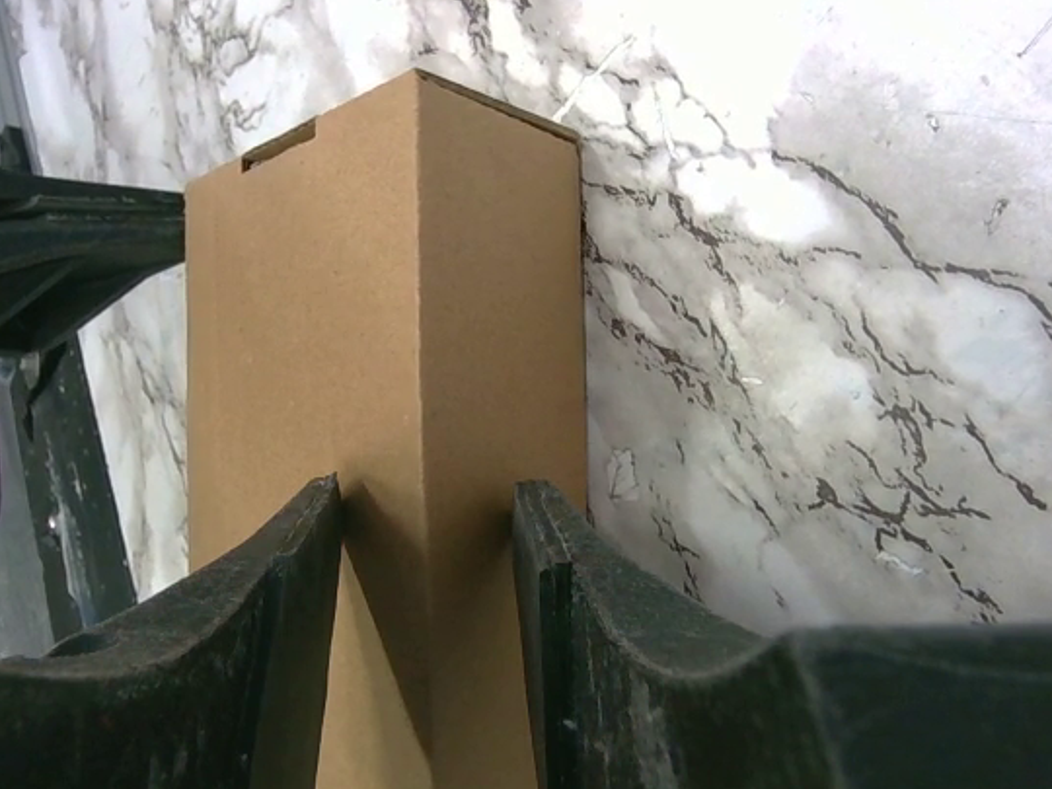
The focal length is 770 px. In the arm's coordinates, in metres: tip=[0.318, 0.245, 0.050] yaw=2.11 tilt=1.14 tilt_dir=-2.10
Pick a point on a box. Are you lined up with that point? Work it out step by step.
Box: at (386, 260)
Spot straight below the gripper: (430, 493)
Gap right in the picture ≈ 0.003 m
Gap up in the picture ≈ 0.044 m
Picture right, in the arm's axes = (cos(yaw), sin(yaw)) = (cos(2.11), sin(2.11)) = (-0.513, 0.858)
Picture up, in the arm's axes = (-sin(yaw), cos(yaw)) = (-0.858, -0.513)
Move = gap right * picture right + gap up * picture up = 0.003 * (-0.513, 0.858) + 0.044 * (-0.858, -0.513) = (-0.039, -0.020) m
New position = tip + move = (0.318, 0.245) + (-0.039, -0.020) = (0.279, 0.225) m
Distance to move = sqrt((-0.039)^2 + (-0.020)^2) = 0.044 m
Lined up (within 0.02 m)? 0.044 >= 0.02, so no
